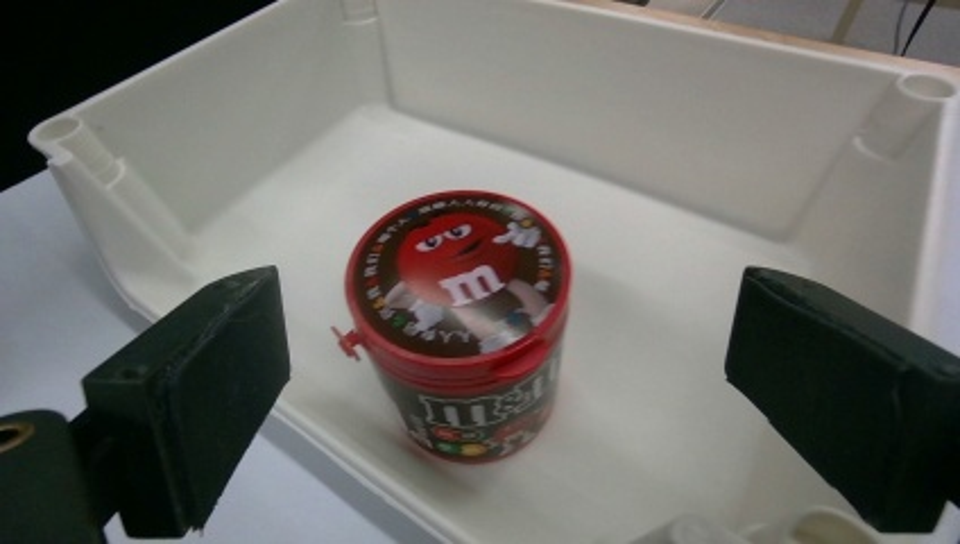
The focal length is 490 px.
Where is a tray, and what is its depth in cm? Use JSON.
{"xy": [714, 153], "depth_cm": 22.5}
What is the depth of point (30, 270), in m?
0.269
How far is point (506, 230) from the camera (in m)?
0.143
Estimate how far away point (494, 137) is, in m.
0.296
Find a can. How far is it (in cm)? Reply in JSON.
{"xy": [458, 268], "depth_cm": 13.5}
